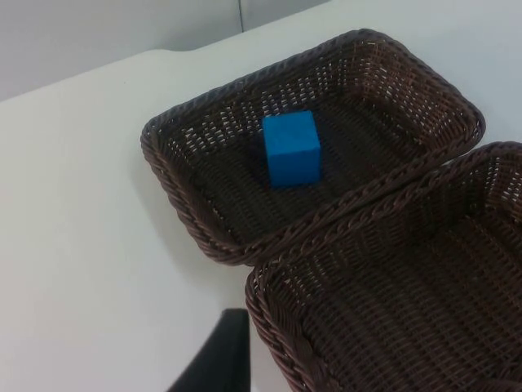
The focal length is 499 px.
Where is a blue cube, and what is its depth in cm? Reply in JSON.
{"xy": [293, 147], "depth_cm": 46.1}
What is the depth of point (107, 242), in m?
0.496
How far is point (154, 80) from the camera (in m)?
0.629
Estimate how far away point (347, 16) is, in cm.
68.1
